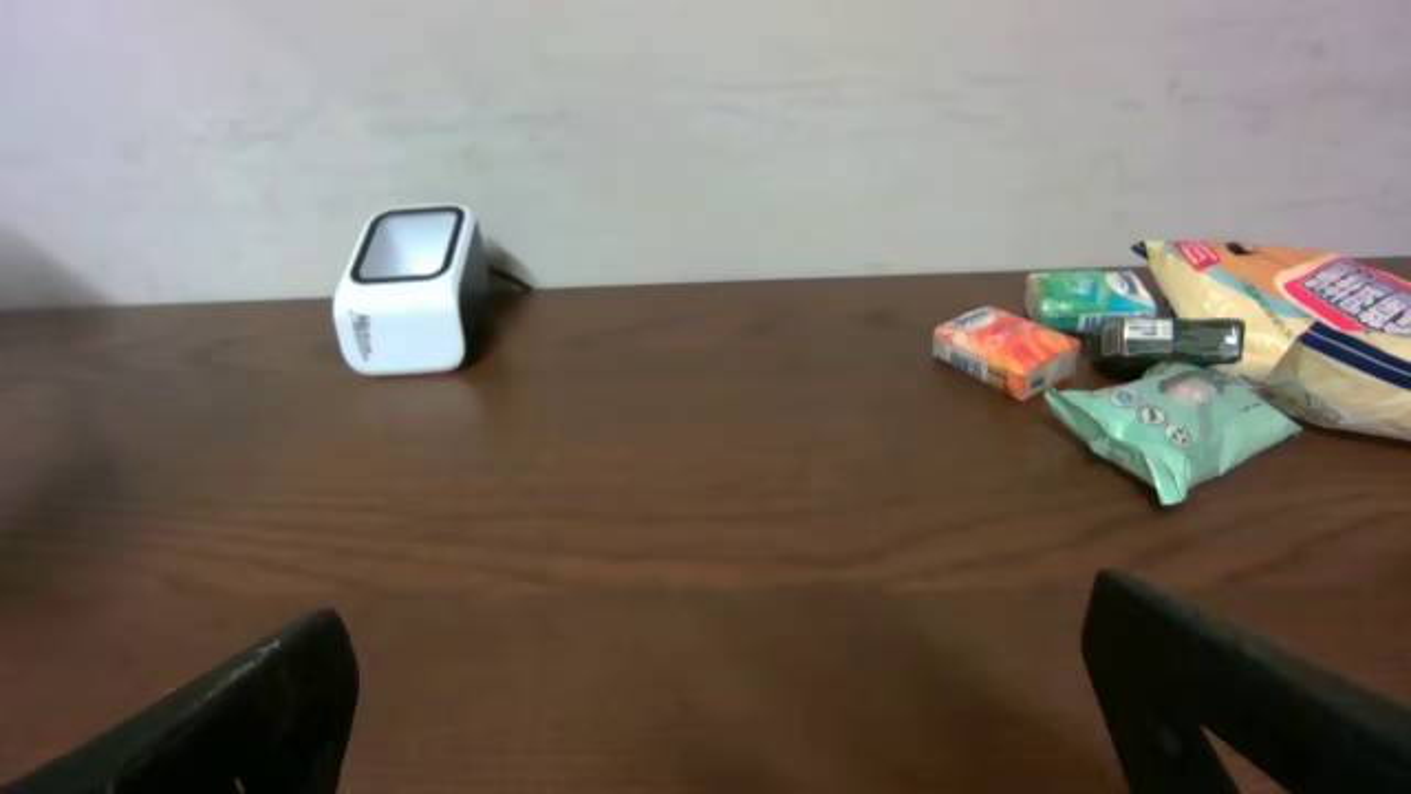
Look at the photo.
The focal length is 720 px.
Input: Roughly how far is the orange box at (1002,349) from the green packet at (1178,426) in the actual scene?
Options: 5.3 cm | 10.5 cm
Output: 10.5 cm
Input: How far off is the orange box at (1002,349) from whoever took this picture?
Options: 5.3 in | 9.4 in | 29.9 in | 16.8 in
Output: 16.8 in
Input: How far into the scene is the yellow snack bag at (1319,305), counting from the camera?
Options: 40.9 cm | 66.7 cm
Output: 40.9 cm
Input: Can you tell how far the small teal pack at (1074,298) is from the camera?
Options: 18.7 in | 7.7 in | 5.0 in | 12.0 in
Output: 18.7 in
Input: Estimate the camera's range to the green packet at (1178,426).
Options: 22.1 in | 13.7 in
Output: 13.7 in
